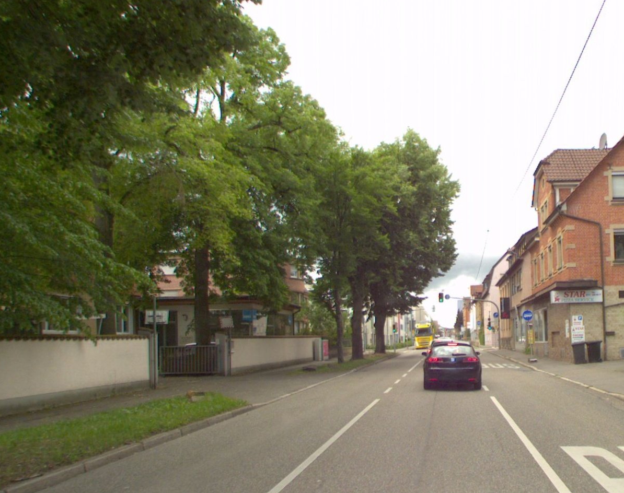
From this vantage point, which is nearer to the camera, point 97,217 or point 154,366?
point 154,366

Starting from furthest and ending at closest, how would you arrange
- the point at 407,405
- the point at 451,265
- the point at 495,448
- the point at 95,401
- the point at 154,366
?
the point at 451,265 > the point at 154,366 > the point at 95,401 > the point at 407,405 > the point at 495,448

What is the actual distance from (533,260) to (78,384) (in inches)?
1098

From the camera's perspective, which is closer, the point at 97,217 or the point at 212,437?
the point at 212,437

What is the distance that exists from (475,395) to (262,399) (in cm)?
579

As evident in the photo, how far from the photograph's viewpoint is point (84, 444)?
305 inches

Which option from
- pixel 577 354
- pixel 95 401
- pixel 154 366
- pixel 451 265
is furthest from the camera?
pixel 451 265

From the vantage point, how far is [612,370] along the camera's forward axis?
1669 cm

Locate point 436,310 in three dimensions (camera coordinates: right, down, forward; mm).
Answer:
(17498, 8550, 69154)

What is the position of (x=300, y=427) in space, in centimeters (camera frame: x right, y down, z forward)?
(-19, 318, 901)

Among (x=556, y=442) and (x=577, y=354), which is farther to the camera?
(x=577, y=354)

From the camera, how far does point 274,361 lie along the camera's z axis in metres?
29.5

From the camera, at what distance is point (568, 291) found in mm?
22685

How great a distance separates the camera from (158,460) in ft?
24.1

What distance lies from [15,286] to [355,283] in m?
23.7

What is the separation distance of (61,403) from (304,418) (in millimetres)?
7339

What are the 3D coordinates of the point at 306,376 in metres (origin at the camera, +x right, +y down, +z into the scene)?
(-0.16, 5.52, 22.18)

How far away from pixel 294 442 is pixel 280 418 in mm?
2900

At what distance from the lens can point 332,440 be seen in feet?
24.3

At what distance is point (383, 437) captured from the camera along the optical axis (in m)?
7.37

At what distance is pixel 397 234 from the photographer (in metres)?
34.4

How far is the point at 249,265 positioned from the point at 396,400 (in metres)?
10.8

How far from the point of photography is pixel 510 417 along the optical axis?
858 centimetres
